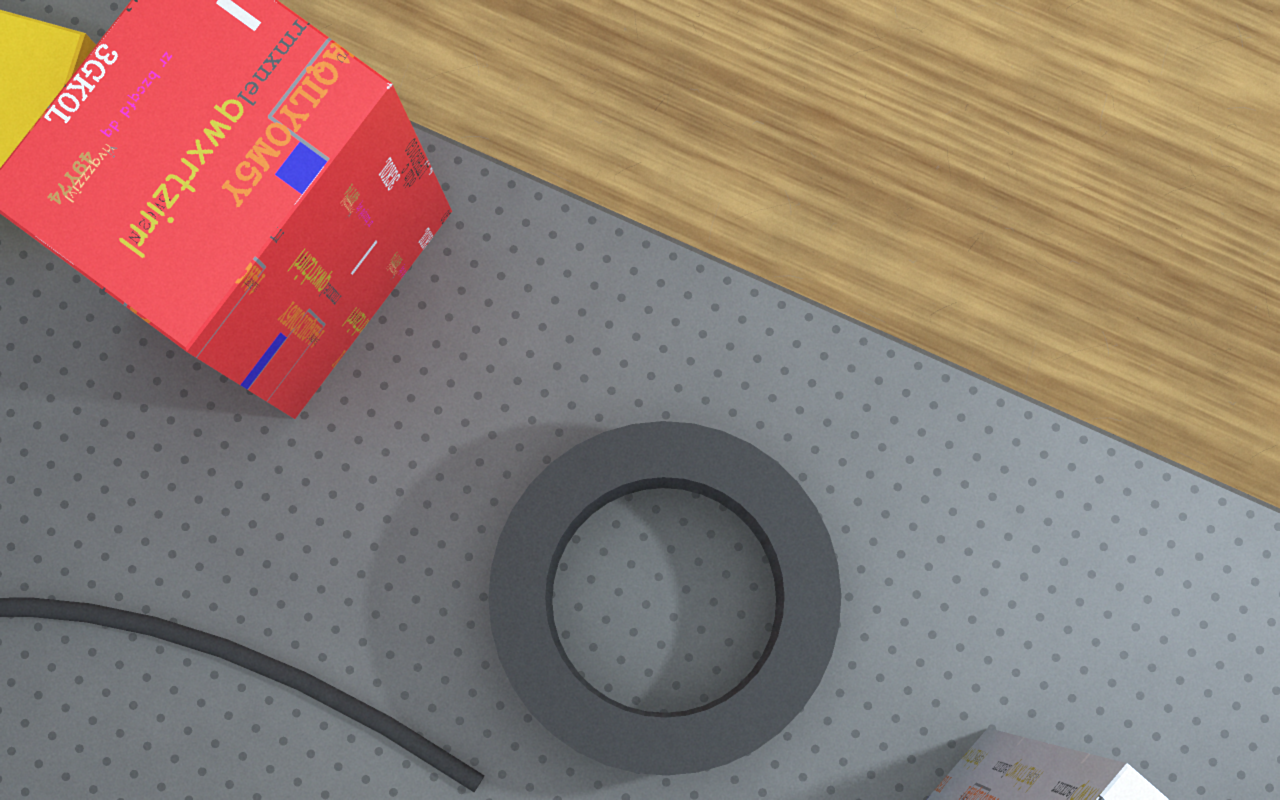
point (785, 524) camera distance: 673 mm
Distance (the box at pixel (231, 187), point (1135, 793)): 278 mm
point (621, 470) depth estimate: 675 mm
the box at pixel (231, 187) distance from lens: 561 mm
closer one (point (1135, 793), point (1211, 252)): Point (1135, 793)
